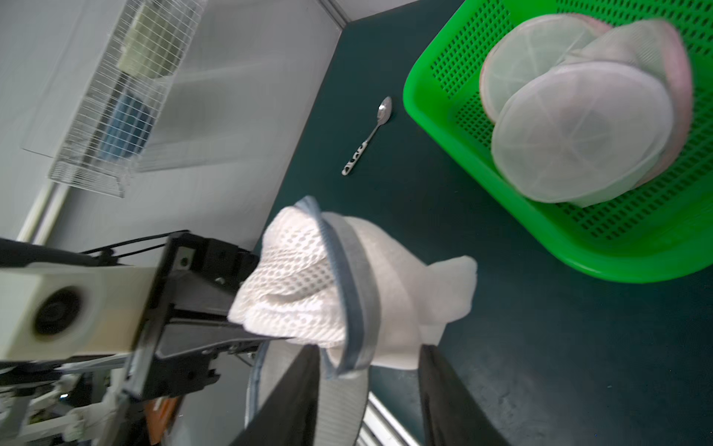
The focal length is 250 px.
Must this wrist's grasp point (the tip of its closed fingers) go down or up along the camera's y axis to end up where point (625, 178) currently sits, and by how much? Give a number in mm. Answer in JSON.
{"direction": "up", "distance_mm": 86}

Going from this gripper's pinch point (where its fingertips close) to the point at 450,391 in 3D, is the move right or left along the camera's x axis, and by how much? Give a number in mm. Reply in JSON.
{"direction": "right", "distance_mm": 23}

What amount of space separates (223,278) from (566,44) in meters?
0.488

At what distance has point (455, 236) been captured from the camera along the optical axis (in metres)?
0.384

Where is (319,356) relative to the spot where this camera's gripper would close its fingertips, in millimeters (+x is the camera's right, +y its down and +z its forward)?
(-19, 0, 2)

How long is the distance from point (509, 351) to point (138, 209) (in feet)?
2.444

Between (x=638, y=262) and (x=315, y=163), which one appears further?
(x=315, y=163)

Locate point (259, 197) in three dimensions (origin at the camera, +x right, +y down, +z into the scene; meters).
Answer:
(-0.309, -0.052, 0.731)

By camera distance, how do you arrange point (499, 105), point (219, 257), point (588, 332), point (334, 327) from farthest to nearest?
point (499, 105), point (588, 332), point (219, 257), point (334, 327)

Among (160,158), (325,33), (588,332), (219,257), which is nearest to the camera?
(219,257)

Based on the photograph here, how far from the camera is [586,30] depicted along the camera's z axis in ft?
1.084

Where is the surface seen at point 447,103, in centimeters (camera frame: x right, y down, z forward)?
(14.0, -18.0, 43.0)

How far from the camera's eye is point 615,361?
0.823ft

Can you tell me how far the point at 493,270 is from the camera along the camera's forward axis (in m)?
0.341

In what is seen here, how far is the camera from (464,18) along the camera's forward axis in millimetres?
362

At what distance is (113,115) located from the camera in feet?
1.495

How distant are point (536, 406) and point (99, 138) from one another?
30.37 inches

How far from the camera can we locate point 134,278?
0.153 meters

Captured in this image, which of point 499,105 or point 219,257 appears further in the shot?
point 499,105

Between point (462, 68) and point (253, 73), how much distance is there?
50.7 cm

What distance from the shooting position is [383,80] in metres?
0.587

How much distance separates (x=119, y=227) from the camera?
543 millimetres

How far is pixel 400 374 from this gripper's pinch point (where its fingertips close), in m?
0.333

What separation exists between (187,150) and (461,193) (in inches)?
24.03

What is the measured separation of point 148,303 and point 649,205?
0.459 m

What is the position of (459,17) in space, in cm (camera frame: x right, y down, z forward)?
(13.7, -27.1, 36.5)

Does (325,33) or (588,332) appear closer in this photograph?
(588,332)
